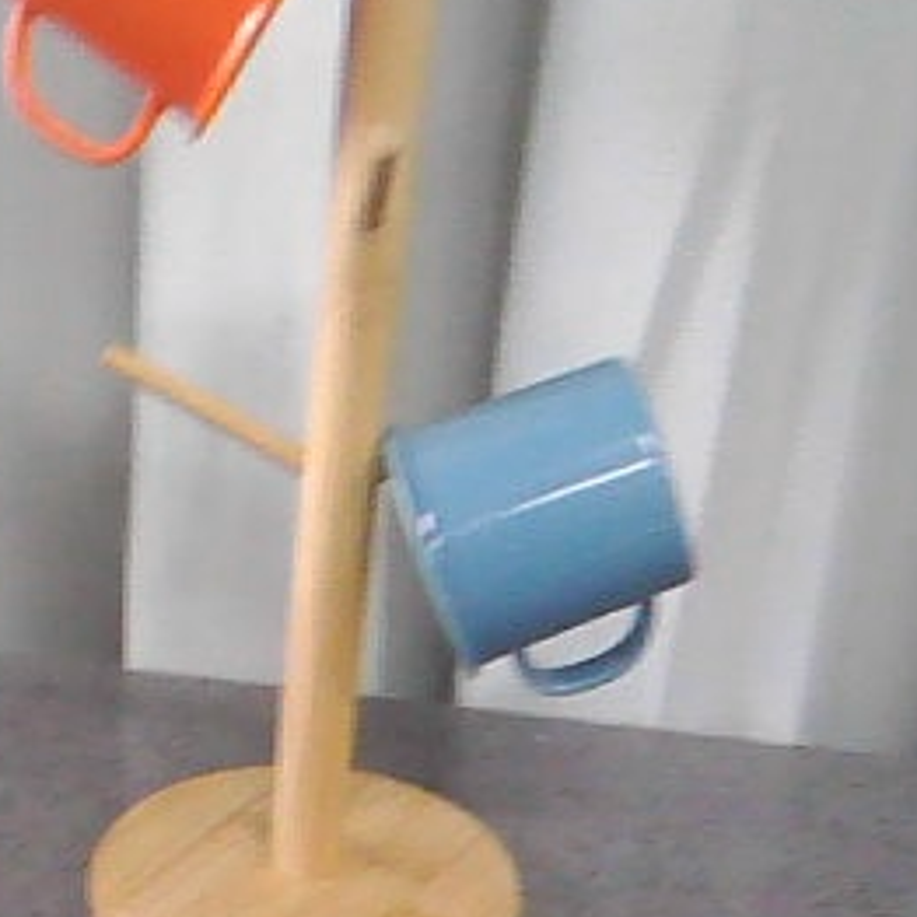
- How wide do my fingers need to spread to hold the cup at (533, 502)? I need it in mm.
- roughly 68 mm
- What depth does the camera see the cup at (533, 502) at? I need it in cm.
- roughly 44 cm
